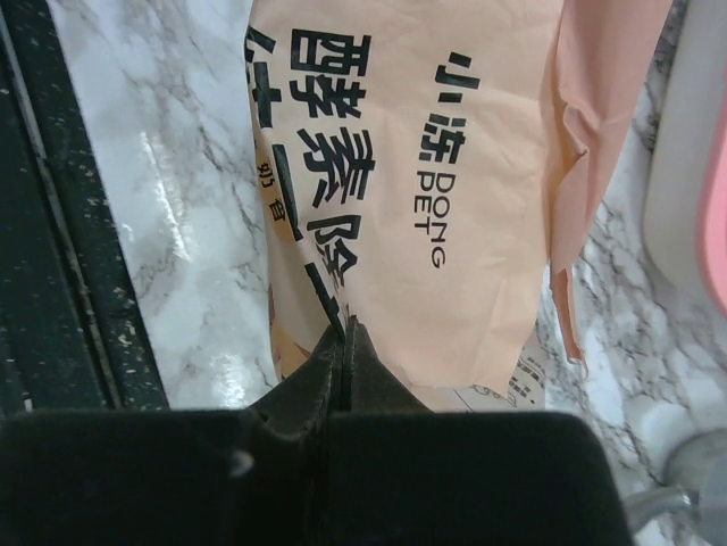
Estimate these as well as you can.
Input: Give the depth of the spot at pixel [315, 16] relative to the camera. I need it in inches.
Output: ~4.6 in.
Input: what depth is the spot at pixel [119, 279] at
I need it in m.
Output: ~0.287 m.
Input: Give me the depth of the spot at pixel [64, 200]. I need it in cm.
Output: ~27.7 cm.
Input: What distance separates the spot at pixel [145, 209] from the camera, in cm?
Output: ~27.7 cm.
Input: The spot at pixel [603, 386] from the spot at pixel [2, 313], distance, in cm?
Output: ~40.2 cm.
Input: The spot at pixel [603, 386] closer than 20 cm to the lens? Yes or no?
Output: No.
